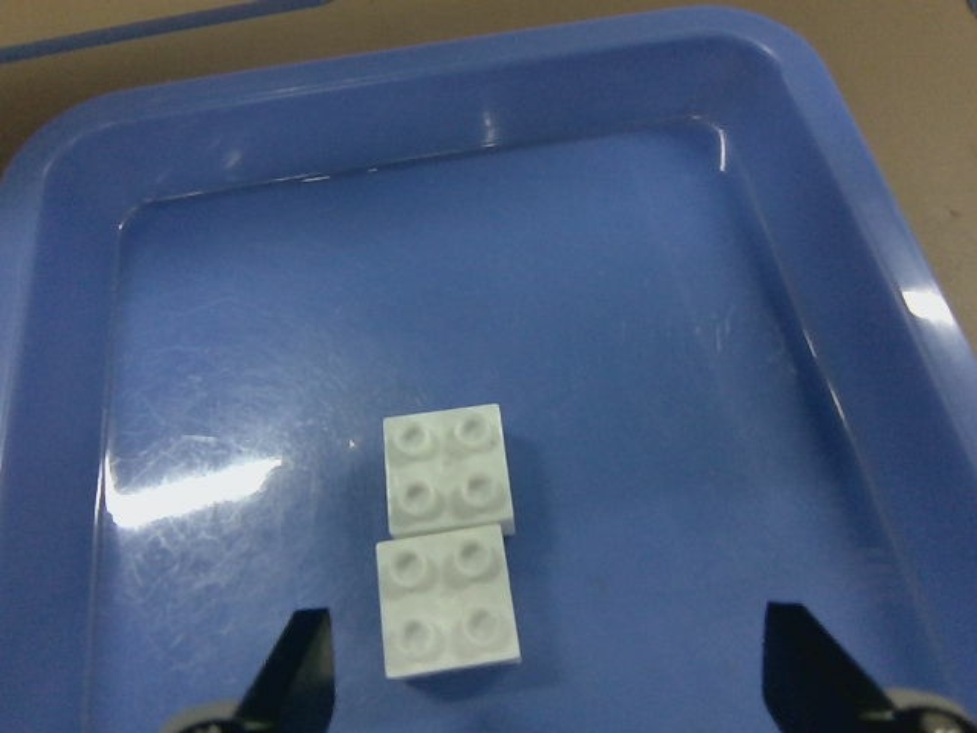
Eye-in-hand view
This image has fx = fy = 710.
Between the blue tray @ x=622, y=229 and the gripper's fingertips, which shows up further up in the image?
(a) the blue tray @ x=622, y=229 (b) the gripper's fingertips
a
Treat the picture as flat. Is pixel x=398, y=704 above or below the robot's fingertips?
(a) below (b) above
a
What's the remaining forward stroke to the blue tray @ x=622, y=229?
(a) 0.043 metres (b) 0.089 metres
b
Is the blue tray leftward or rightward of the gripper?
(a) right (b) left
a
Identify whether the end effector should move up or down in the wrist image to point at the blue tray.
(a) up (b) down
a
